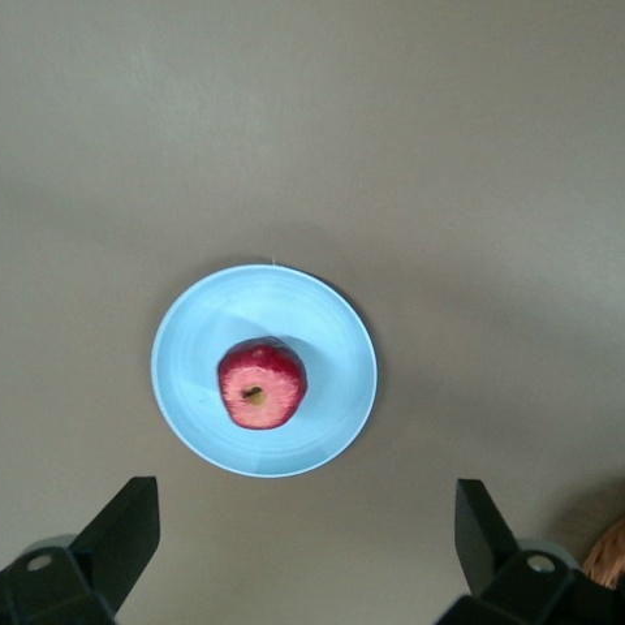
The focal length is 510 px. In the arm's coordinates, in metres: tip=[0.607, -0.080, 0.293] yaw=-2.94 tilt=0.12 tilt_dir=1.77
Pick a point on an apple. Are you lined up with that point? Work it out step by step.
Apple: at (263, 383)
Where the gripper would land: (327, 321)
Offset right in the image ≈ -0.047 m
Offset up in the image ≈ -0.031 m
Image right, in the arm's axes = (cos(yaw), sin(yaw)) = (cos(-2.94), sin(-2.94)) = (-0.980, -0.200)
Image up, in the arm's axes = (-sin(yaw), cos(yaw)) = (0.200, -0.980)
Move = offset right × image right + offset up × image up = -0.047 × (-0.980, -0.200) + (-0.031) × (0.200, -0.980) = (0.040, 0.040) m
Goal = tip + move = (0.607, -0.080) + (0.040, 0.040) = (0.647, -0.040) m
Distance to move = √(0.040² + 0.040²) = 0.057 m
Lined up (within 0.02 m)? 0.057 ≥ 0.02, so no
